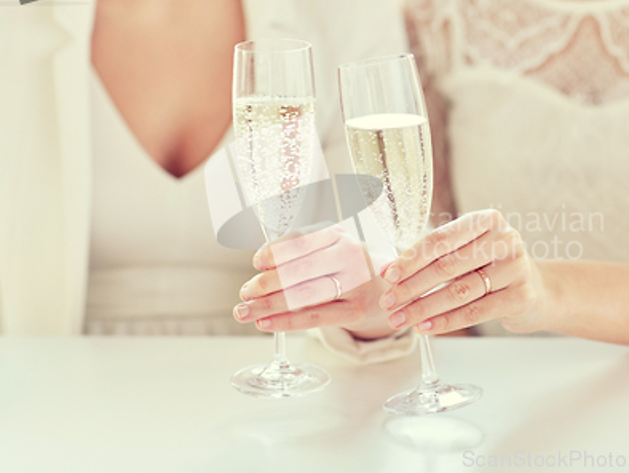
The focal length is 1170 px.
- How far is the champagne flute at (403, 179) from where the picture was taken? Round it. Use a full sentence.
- The distance from the camera to the champagne flute at (403, 179) is 0.74 m.
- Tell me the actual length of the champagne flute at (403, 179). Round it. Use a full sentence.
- The longest side of the champagne flute at (403, 179) is approximately 0.23 m.
